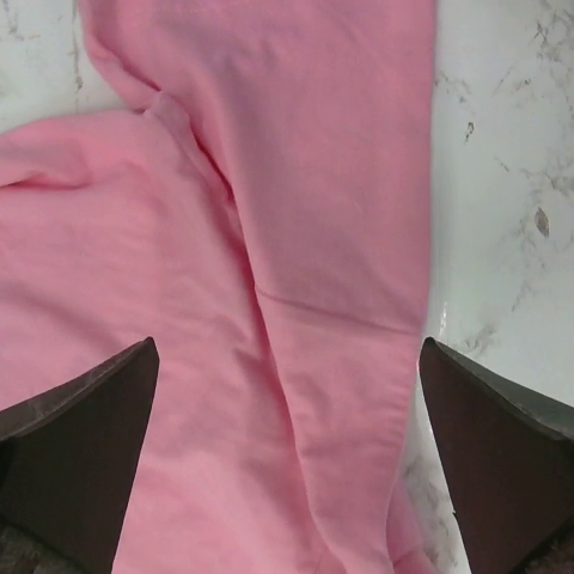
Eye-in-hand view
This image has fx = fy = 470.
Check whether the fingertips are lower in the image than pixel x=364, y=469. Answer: No.
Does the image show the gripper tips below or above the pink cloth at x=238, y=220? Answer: Below.
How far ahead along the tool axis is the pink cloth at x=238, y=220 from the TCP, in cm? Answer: About 9.9 cm.
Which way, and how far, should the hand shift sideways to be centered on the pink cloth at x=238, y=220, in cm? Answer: 2.5 cm to the left.
